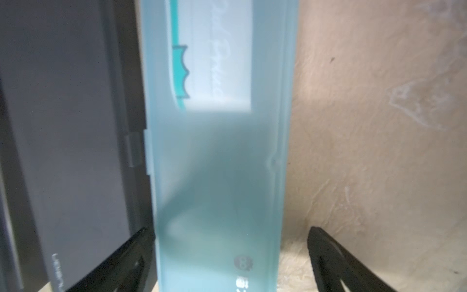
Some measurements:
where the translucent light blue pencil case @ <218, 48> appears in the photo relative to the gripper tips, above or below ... above
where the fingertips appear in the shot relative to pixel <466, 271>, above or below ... above
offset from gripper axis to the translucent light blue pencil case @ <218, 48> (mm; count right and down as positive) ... [-7, -92]
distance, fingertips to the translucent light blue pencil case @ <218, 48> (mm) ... 96
